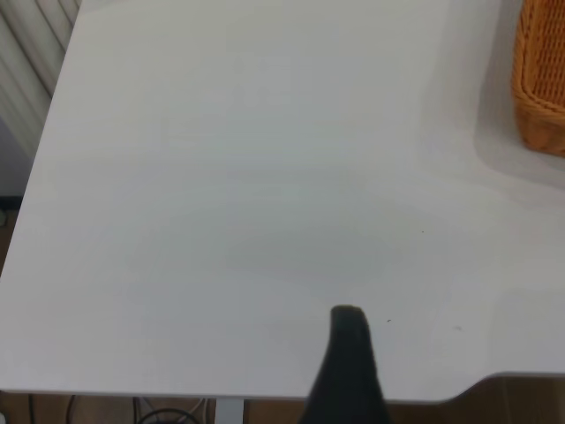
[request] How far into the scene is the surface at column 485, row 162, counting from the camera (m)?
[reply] 0.55 meters
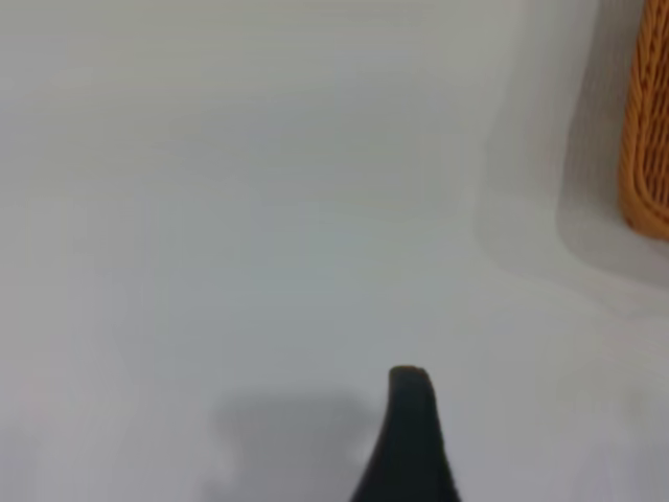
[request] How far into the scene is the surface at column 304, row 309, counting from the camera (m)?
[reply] 0.43 meters
